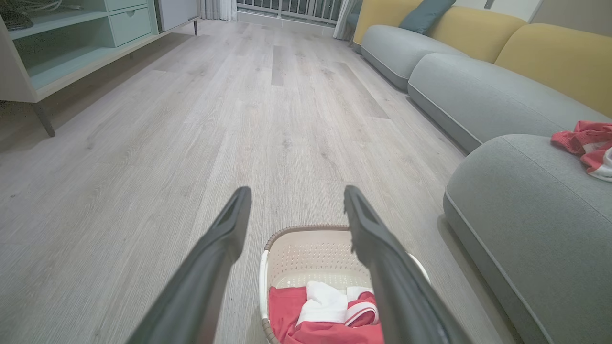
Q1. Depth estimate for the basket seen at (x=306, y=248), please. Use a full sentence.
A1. The distance from the camera to the basket seen at (x=306, y=248) is 52.8 centimetres.

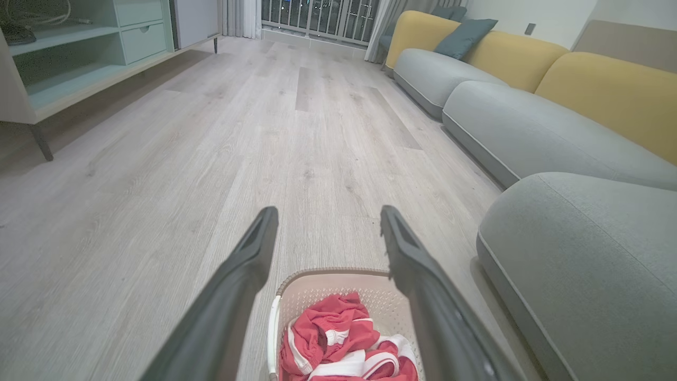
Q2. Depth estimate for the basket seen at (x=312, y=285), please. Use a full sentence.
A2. The distance from the camera to the basket seen at (x=312, y=285) is 51.2 centimetres.

